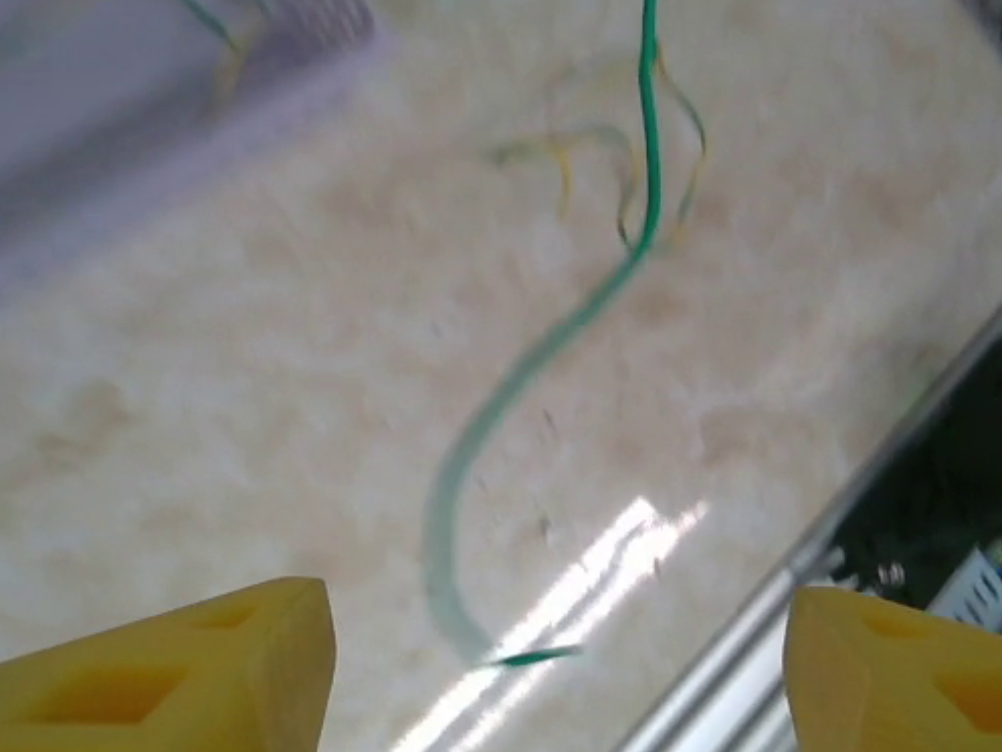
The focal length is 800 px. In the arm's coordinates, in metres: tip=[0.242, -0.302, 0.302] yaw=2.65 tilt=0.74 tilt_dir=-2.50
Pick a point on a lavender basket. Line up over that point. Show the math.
Lavender basket: at (57, 144)
Where the gripper would land: (329, 525)
Gap right in the image: about -0.128 m
Gap up in the image: about 0.164 m
Image right, in the arm's axes = (cos(yaw), sin(yaw)) = (cos(2.65), sin(2.65)) = (-0.882, 0.472)
Image up, in the arm's axes = (-sin(yaw), cos(yaw)) = (-0.472, -0.882)
Move = gap right * image right + gap up * image up = -0.128 * (-0.882, 0.472) + 0.164 * (-0.472, -0.882) = (0.035, -0.205) m
Goal = tip + move = (0.242, -0.302) + (0.035, -0.205) = (0.277, -0.507) m
Length of the move = sqrt(0.035^2 + (-0.205)^2) = 0.208 m
Already lined up (within 0.02 m)? 0.208 >= 0.02, so no
